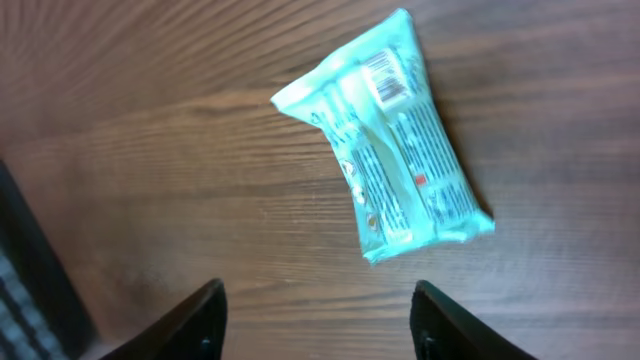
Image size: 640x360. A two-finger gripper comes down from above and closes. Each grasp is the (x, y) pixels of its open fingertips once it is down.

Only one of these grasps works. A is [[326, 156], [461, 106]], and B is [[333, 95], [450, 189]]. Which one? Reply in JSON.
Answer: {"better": "A", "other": "too_narrow"}

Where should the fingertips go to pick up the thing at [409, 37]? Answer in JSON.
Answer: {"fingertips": [[336, 177], [466, 120]]}

